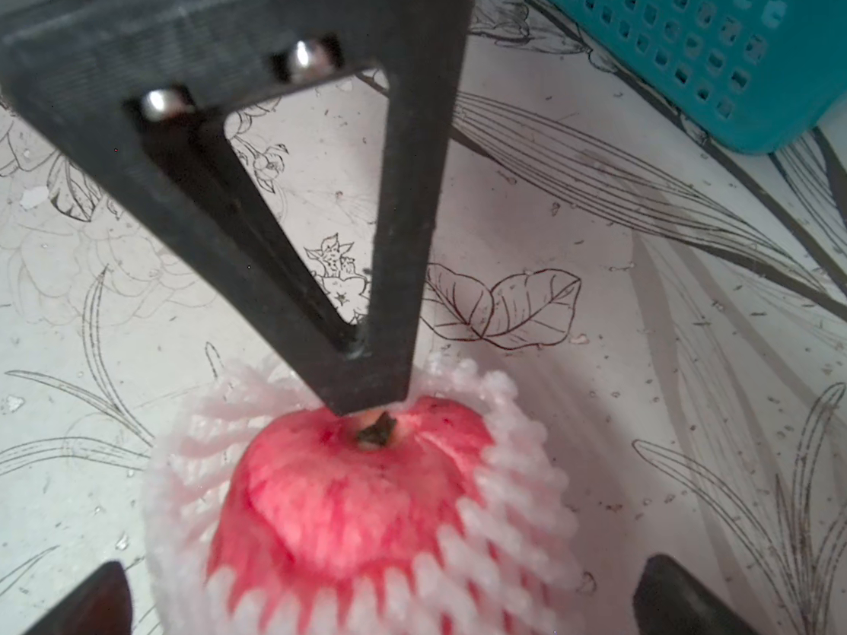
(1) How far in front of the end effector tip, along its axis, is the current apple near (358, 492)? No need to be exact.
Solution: 0.01 m along the approach axis.
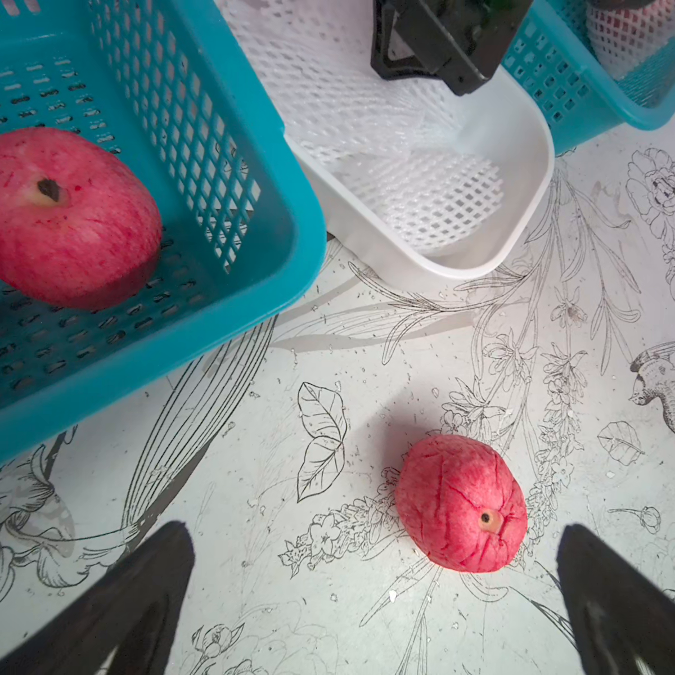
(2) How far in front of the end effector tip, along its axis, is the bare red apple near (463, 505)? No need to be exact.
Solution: 0.07 m along the approach axis.
